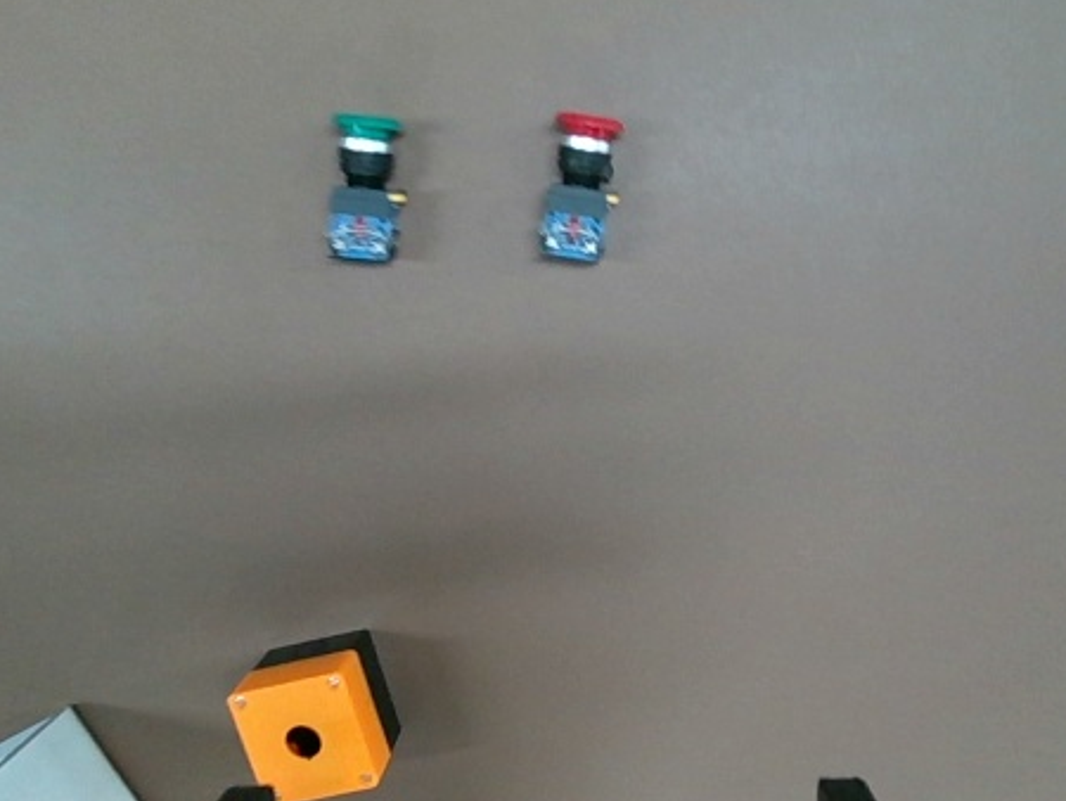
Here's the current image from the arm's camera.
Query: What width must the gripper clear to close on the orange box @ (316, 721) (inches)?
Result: about 3.5 in
